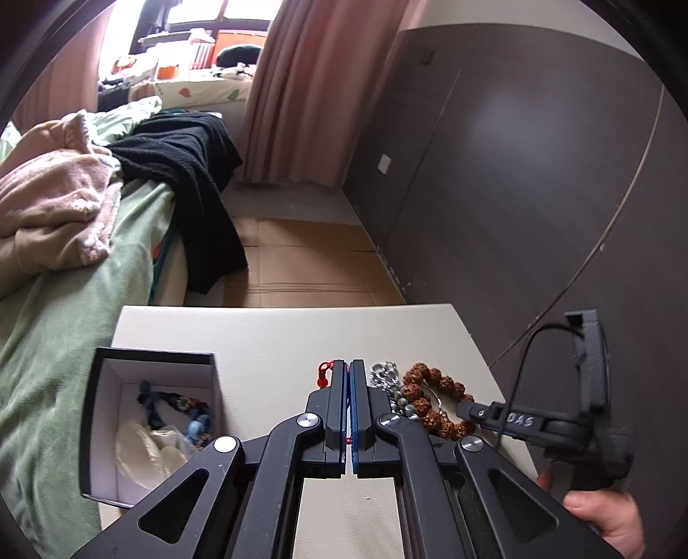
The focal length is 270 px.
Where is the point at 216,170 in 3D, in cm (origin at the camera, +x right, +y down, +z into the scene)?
(-49.4, -48.7, 83.3)

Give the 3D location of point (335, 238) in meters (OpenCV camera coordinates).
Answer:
(-0.050, -0.285, 1.233)

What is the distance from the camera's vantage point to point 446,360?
30.1cm

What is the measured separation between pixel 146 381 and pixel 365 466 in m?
0.20

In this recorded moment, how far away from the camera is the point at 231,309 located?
26.6cm

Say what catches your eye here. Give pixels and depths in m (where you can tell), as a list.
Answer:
- black box (108,424)
- black garment (189,172): 0.481 m
- red string bracelet (322,377)
- pink garment (47,207)
- white table (275,340): 0.259 m
- blue bracelet (176,406)

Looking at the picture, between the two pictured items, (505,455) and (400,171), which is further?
(400,171)

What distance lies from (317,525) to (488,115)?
3.248 feet

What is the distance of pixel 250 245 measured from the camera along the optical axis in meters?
1.03

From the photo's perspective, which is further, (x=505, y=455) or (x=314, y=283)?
(x=314, y=283)

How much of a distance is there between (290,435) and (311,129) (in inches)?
59.74

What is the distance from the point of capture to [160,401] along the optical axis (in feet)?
0.56

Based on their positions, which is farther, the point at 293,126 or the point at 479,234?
the point at 293,126

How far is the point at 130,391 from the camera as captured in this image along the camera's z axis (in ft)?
0.53

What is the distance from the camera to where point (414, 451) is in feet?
0.20

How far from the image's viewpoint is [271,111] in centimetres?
106.2

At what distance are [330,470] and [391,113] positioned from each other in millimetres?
1431

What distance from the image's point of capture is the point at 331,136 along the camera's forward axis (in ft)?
4.20
